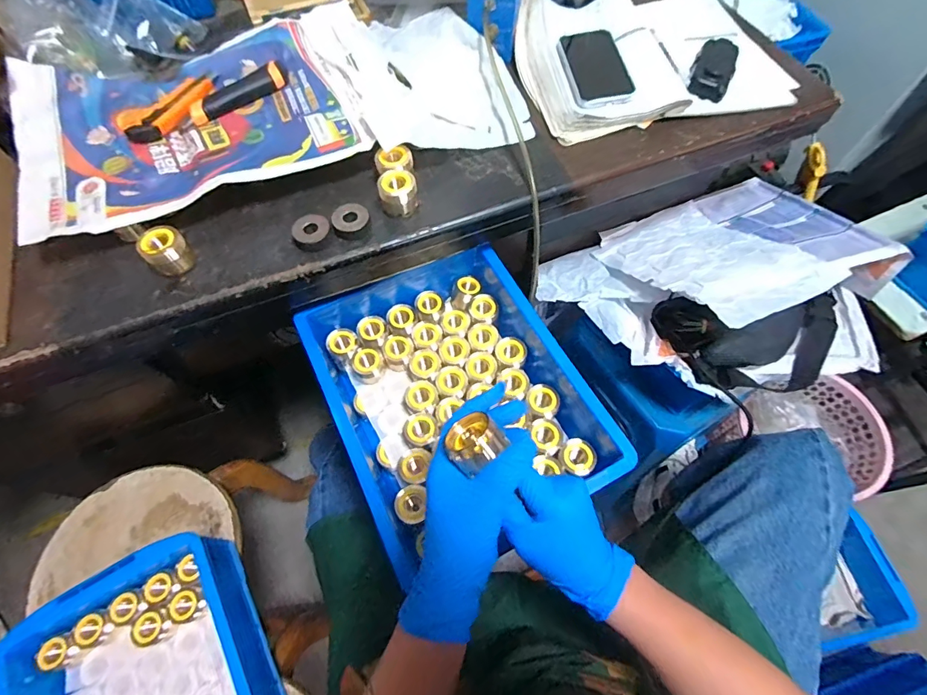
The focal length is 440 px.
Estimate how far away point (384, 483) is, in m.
0.483
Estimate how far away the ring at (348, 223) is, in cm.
48.3
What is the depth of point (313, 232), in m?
0.469
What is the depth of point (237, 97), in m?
0.525
